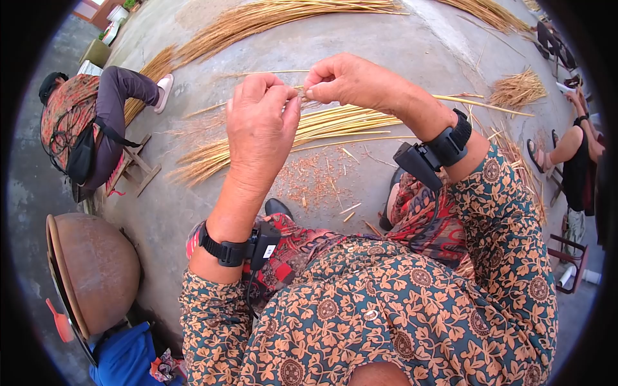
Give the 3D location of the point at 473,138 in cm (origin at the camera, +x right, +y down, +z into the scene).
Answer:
(17.4, -6.6, 14.8)

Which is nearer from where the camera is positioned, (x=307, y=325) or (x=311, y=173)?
(x=307, y=325)

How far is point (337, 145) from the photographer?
2.215ft

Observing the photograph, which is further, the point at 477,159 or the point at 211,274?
the point at 211,274

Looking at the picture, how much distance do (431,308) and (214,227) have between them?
0.807 feet

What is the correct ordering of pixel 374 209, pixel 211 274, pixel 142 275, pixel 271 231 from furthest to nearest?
1. pixel 142 275
2. pixel 374 209
3. pixel 271 231
4. pixel 211 274

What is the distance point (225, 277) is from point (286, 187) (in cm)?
50.3

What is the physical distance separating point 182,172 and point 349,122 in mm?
692

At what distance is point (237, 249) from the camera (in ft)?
0.74

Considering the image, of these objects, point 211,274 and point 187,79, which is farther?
point 187,79

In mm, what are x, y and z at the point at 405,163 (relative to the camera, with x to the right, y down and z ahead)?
(114, -44, 213)

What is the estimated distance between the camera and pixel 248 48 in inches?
26.90

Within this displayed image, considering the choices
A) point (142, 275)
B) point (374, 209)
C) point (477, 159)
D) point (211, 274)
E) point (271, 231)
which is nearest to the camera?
point (477, 159)

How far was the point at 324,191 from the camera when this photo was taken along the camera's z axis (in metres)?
0.69

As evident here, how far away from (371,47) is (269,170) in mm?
827

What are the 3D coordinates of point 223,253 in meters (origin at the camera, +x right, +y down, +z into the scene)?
(-0.101, 0.062, 0.215)

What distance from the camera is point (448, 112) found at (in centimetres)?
15.2

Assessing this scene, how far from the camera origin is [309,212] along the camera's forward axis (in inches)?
27.71

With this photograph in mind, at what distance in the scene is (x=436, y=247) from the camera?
0.932ft

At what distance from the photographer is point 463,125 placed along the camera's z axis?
0.490 feet

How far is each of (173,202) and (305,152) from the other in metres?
0.66

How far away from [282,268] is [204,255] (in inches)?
6.94

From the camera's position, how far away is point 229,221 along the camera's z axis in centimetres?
20.8
